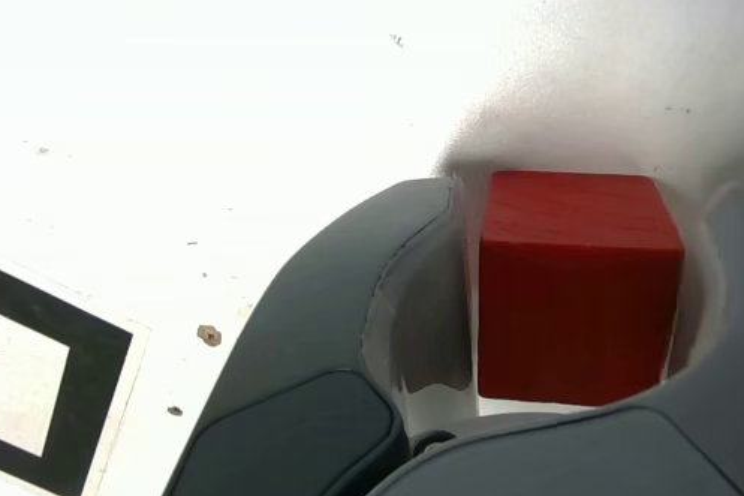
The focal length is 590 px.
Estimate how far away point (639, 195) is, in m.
0.135
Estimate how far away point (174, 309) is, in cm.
18.3
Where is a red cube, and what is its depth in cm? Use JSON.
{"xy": [583, 250], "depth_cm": 11.2}
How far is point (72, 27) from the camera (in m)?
0.146
